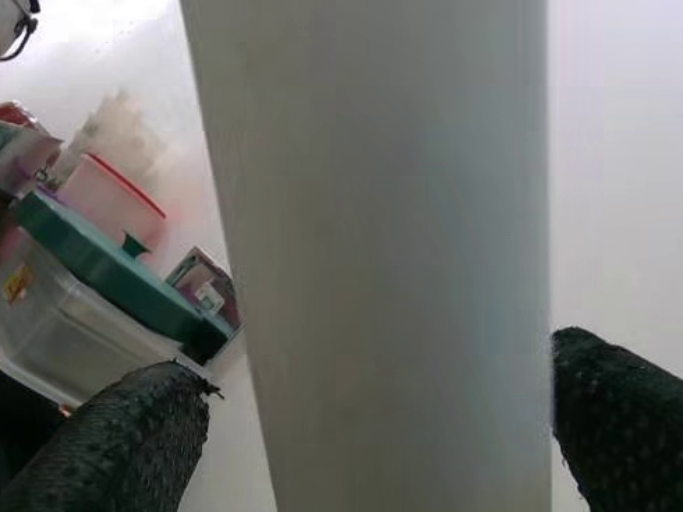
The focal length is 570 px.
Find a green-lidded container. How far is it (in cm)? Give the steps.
Location: (95, 261)
Edge pixels: (21, 202), (215, 352)
Apparent size = √((215 - 21)² + (352 - 202)²) = 245 px
Real size ≈ 29.9 cm
Depth = focal length × real size / apparent size = 570 × 29.9 / 245 = 69.6 cm
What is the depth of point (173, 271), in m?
0.892
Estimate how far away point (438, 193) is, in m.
0.067
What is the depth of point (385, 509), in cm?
8.3
